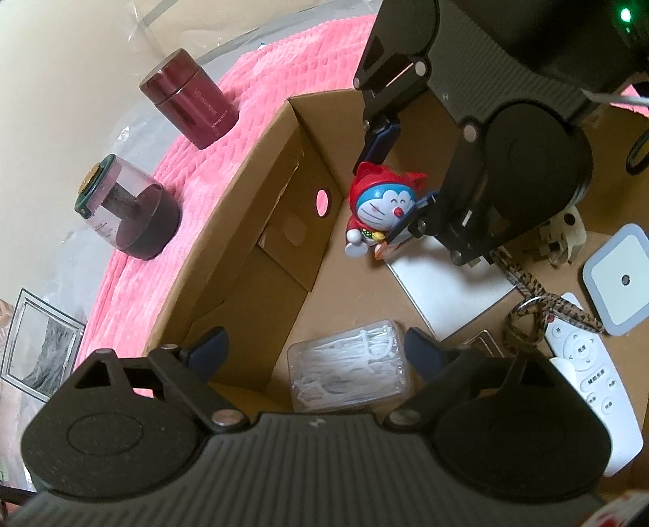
**Question:** Tell me the distance from the viewpoint to the spot at pixel column 363, row 20. [cm]
**Answer:** 52.2 cm

**Question:** Range to the spot at pixel column 268, row 402 in cm?
**Answer:** 21.6 cm

**Question:** closer one? the spot at pixel column 213, row 316 / the spot at pixel column 322, row 130
**Answer:** The spot at pixel column 213, row 316

**Question:** Distance between the spot at pixel column 424, row 258 and the spot at pixel column 123, row 245 please
[cm]
**Answer:** 41.6 cm

**Question:** Taking the spot at pixel column 424, row 258 as the reference, how far behind it is the spot at pixel column 123, row 245 in depth in cm?
**Answer:** 16.0 cm

**Question:** Tell me the distance between the camera and the spot at pixel column 546, row 112. [cm]
**Answer:** 6.9 cm

**Question:** How far is the spot at pixel column 363, row 20 to the spot at pixel column 213, row 316 in cm?
**Answer:** 68.6 cm

